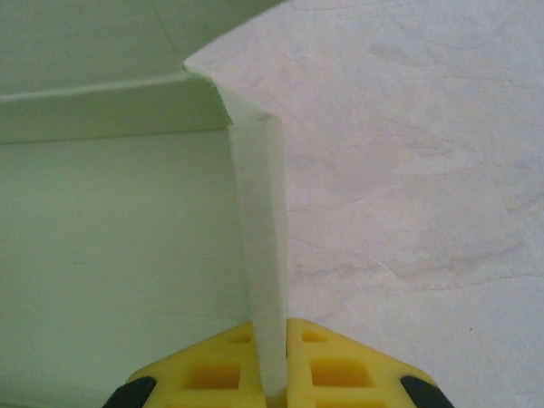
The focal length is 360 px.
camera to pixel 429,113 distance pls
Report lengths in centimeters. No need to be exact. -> about 25 cm
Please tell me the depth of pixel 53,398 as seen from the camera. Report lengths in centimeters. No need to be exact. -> about 14 cm
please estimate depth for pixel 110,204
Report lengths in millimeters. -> about 144 mm
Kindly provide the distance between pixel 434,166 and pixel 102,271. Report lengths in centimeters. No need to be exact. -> about 21 cm
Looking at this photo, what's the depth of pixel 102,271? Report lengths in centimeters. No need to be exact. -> about 14 cm
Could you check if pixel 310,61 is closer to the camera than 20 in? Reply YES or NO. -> YES
